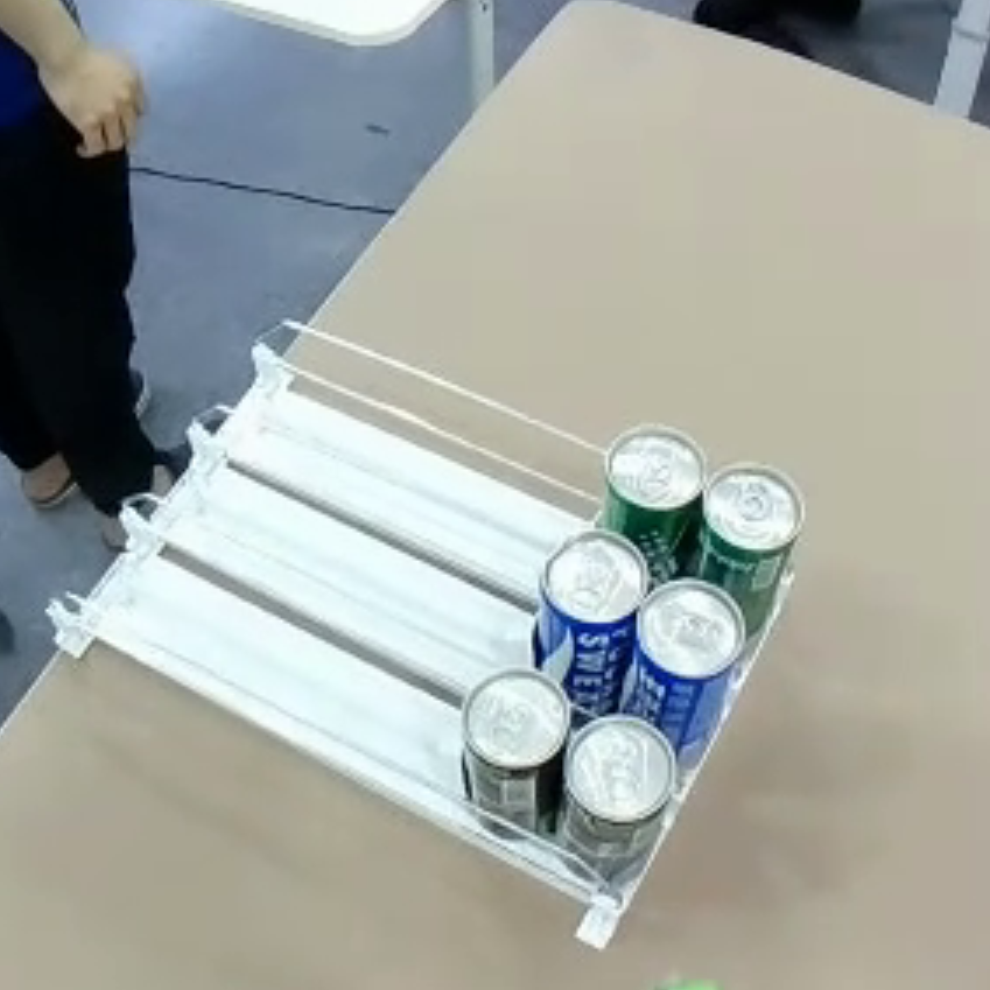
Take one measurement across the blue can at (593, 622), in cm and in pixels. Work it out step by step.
Actual span ~ 4.7 cm
Edges: (538, 610), (634, 631)
Span in pixels = sqrt((634 - 538)**2 + (631 - 610)**2) = 98 px
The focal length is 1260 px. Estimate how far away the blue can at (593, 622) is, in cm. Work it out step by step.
Distance = focal length * actual span / span in pixels = 1260 * 4.7 / 98 = 60.4 cm
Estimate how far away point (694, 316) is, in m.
0.836
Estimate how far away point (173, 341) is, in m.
2.024
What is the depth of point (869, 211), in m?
0.863
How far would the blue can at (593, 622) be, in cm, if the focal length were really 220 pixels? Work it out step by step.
Distance = focal length * actual span / span in pixels = 220 * 4.7 / 98 = 10.6 cm
